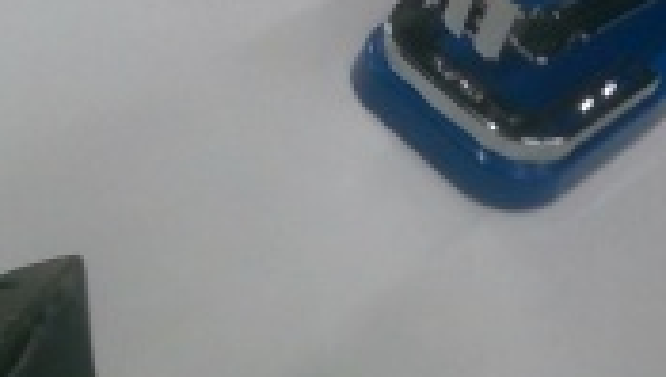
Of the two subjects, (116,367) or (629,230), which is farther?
(629,230)

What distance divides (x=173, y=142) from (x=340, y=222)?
4.1 cm

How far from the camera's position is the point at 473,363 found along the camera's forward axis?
0.158 meters

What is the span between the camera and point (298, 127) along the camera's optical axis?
18.9 cm

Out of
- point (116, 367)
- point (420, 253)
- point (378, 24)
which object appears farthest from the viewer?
point (378, 24)

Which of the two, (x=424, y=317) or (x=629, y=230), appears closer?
(x=424, y=317)

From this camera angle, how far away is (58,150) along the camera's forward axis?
0.576ft

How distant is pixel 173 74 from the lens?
194 millimetres

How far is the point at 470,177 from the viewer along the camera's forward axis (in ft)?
0.594

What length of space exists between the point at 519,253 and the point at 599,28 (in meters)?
0.054

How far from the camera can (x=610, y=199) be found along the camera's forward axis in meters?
0.189

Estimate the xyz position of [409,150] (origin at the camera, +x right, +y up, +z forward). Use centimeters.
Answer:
(1.7, 0.8, 19.0)

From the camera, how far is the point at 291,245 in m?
0.169

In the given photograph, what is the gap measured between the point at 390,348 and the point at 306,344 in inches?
0.63

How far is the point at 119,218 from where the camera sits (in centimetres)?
16.7

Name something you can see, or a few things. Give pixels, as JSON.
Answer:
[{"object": "stapler", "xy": [580, 13]}]

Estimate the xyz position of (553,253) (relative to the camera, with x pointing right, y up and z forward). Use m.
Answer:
(0.047, -0.014, 0.177)

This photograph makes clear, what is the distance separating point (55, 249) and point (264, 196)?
0.044m
